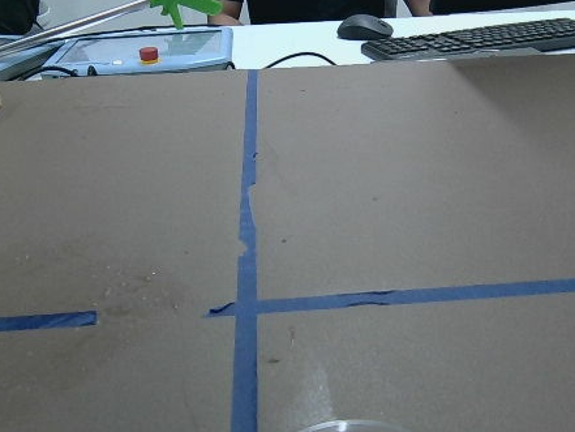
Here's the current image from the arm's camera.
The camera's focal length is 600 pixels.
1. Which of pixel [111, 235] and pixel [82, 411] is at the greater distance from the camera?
pixel [111, 235]
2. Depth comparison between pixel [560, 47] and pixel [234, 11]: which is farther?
pixel [234, 11]
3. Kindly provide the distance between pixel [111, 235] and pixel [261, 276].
~10 cm
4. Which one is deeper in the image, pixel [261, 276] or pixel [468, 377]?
pixel [261, 276]
